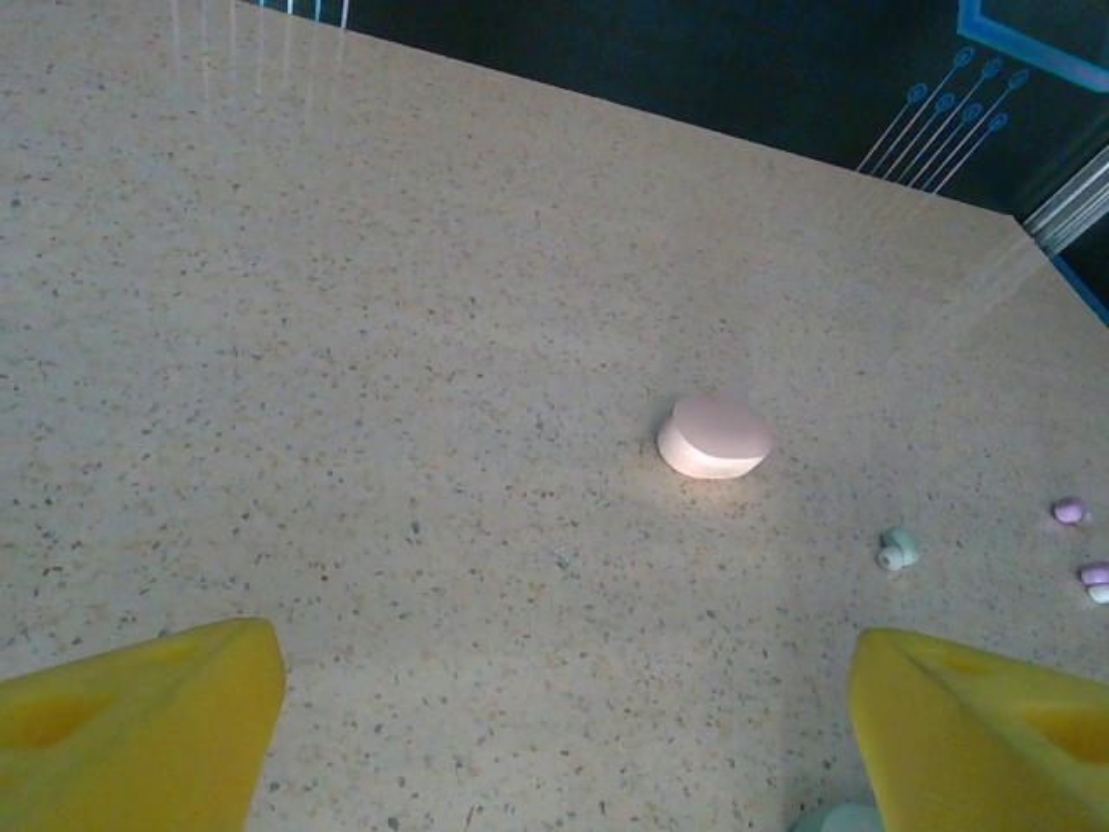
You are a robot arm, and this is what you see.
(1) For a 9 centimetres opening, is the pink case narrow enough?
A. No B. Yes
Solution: B. Yes
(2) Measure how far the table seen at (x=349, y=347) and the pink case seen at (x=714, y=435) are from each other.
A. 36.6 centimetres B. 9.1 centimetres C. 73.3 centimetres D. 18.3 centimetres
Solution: D. 18.3 centimetres
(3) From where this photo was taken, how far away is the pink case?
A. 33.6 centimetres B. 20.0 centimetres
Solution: A. 33.6 centimetres
